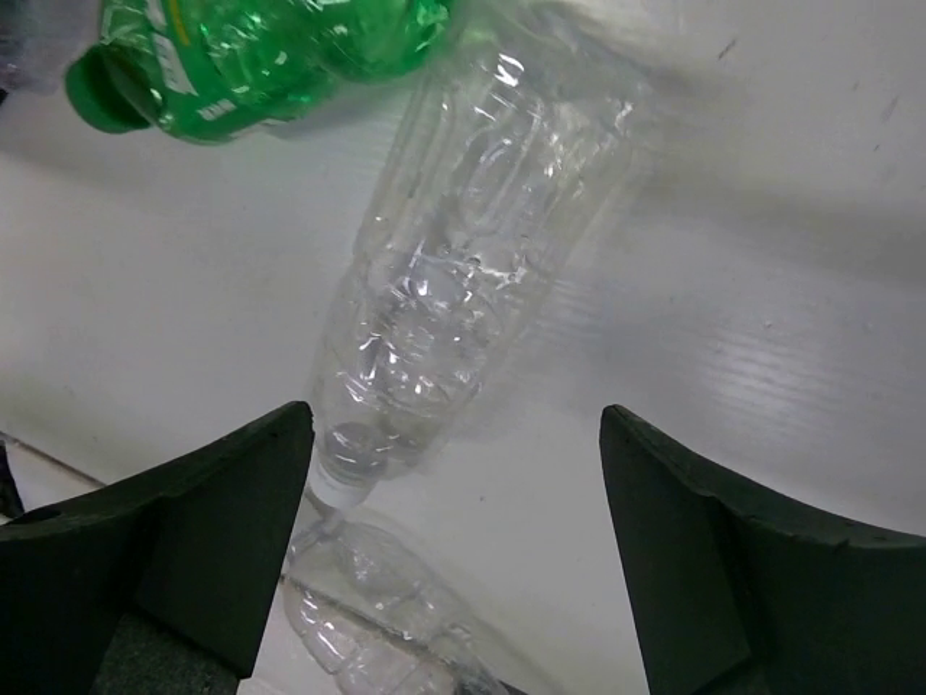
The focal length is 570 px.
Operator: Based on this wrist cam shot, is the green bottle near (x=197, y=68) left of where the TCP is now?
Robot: yes
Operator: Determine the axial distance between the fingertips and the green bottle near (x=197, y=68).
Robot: About 9.1 centimeters.
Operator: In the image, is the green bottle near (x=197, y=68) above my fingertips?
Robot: Yes.
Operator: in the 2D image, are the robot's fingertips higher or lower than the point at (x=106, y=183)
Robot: Lower.
